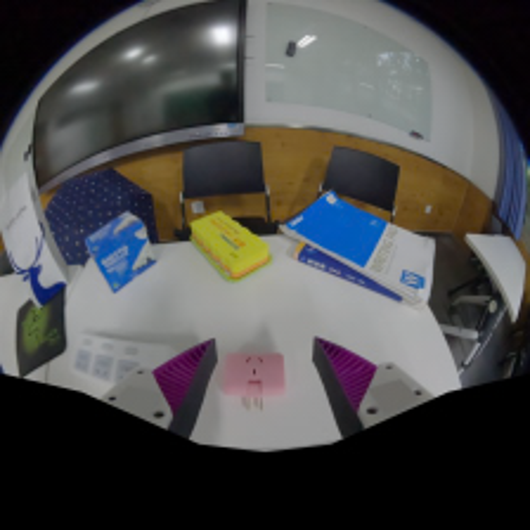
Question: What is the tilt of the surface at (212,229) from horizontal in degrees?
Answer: 3°.

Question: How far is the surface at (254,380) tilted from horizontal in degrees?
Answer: 7°.

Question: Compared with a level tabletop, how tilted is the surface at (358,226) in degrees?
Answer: 4°.

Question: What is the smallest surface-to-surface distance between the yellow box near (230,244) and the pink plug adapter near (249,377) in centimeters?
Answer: 12.6 centimeters.

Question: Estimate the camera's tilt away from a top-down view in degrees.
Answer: 48°.

